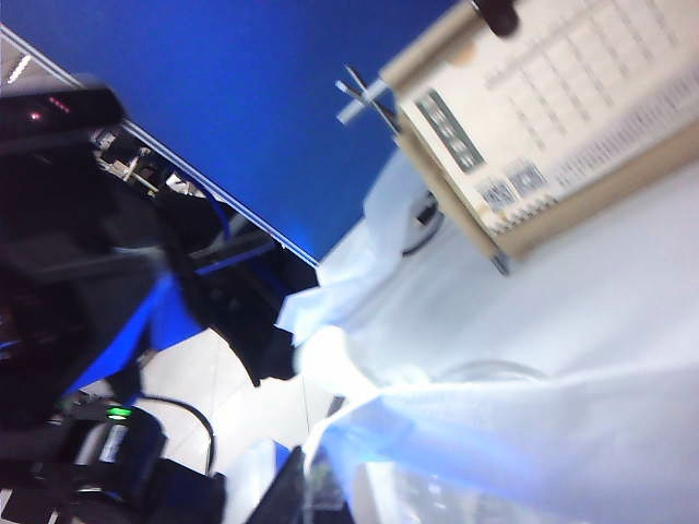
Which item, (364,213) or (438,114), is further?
(364,213)

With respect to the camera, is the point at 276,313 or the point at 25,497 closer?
the point at 25,497

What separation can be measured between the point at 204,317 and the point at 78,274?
0.209 ft

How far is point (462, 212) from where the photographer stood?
1.140ft

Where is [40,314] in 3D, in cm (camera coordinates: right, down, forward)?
(-12.3, 2.1, 19.6)

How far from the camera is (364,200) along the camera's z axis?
56.3 centimetres

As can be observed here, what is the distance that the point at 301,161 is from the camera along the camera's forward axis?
0.530 metres

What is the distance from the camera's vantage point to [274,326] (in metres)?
1.117

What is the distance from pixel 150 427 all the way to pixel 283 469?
36.8 centimetres

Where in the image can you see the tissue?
[524,427]

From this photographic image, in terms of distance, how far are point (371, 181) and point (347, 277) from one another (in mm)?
114

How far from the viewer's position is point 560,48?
28.1 cm

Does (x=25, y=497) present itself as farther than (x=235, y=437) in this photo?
No

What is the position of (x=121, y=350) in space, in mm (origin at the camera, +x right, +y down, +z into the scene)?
(-89, 35, 190)

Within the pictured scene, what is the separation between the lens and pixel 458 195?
34.2 centimetres

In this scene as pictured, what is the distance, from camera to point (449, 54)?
0.305 metres

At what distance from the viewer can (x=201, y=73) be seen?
1.553ft

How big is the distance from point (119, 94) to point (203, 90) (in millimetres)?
78
